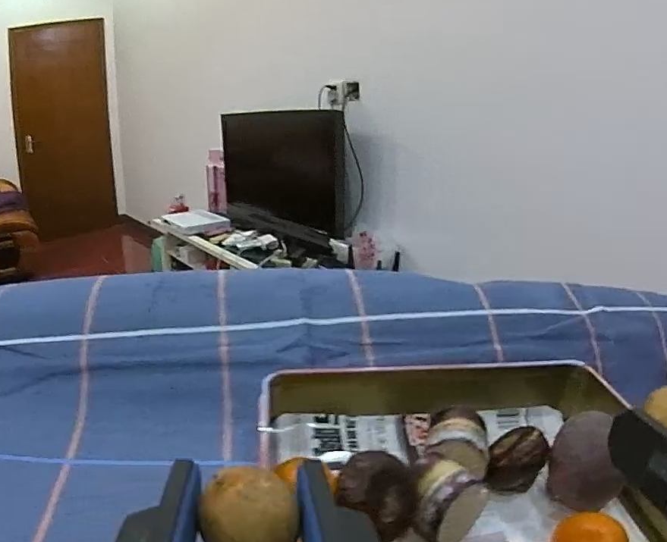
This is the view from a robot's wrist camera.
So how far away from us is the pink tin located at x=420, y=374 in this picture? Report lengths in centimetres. 24.6
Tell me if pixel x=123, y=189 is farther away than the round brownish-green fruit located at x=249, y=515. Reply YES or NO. YES
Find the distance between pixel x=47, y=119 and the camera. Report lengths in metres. 3.449
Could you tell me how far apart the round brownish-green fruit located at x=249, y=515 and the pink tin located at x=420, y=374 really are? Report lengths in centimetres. 16.8
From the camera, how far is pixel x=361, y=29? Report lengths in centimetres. 151.5
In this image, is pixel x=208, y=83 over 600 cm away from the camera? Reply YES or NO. NO
